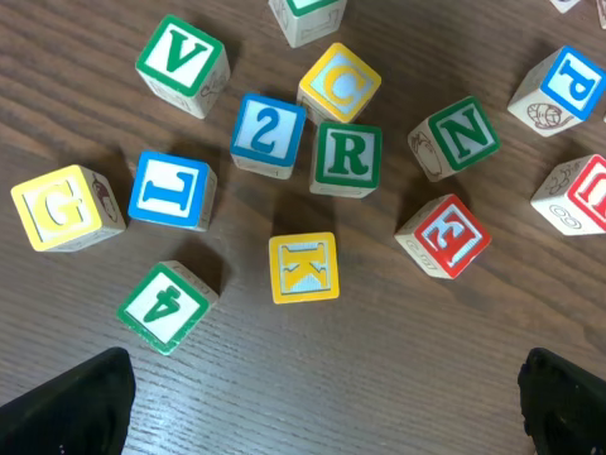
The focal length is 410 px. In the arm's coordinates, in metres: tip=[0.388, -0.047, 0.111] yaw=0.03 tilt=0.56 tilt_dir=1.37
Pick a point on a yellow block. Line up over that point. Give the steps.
Yellow block: at (304, 282)
Spot straight below the gripper: (288, 313)
Gap right in the image ≈ 0.006 m
Gap up in the image ≈ 0.017 m
Image right, in the arm's axes = (cos(yaw), sin(yaw)) = (cos(0.03), sin(0.03)) = (1.000, 0.030)
Image up, in the arm's axes = (-sin(yaw), cos(yaw)) = (-0.030, 1.000)
Move = gap right × image right + gap up × image up = 0.006 × (1.000, 0.030) + 0.017 × (-0.030, 1.000) = (0.005, 0.017) m
Goal = tip + move = (0.388, -0.047) + (0.005, 0.017) = (0.393, -0.030) m
Distance to move = √(0.005² + 0.017²) = 0.018 m
Already lined up (within 0.02 m)? 0.018 < 0.02, so yes
